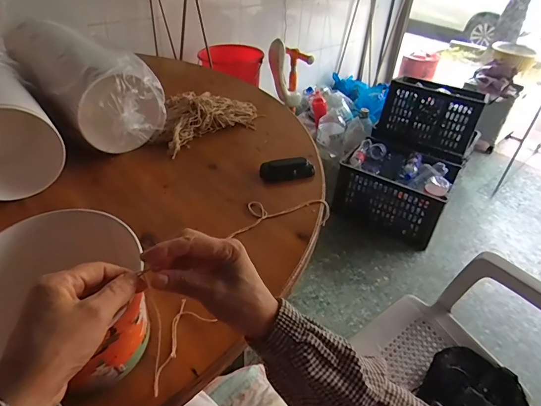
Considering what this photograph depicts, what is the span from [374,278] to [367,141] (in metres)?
0.650

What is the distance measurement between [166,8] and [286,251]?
144.3 cm

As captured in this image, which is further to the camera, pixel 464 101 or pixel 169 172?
pixel 464 101

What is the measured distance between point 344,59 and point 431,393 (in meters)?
2.449

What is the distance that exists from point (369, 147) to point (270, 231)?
4.155 ft

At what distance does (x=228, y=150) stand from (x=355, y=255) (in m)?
1.005

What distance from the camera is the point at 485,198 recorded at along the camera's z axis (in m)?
2.032

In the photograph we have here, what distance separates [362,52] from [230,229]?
8.126ft

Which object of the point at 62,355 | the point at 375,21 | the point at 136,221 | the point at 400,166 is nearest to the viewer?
the point at 62,355

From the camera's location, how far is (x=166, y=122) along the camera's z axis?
809mm

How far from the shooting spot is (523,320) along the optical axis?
1.416m

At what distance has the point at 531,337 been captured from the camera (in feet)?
4.467

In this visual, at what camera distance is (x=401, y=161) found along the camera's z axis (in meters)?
1.758

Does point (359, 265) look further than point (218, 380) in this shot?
Yes

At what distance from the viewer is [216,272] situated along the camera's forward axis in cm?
32.4

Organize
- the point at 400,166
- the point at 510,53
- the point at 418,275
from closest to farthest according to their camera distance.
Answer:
the point at 418,275 < the point at 400,166 < the point at 510,53

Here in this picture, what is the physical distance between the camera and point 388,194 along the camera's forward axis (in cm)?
164.0

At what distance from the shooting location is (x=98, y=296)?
27.1 cm

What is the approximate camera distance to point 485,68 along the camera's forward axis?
2.213 meters

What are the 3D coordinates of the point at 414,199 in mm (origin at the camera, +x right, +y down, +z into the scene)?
(619, -14, 1592)

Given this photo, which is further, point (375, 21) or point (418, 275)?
point (375, 21)

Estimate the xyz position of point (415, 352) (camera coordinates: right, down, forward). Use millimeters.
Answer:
(335, 347, 856)

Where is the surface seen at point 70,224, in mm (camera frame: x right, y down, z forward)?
(-209, 23, 387)
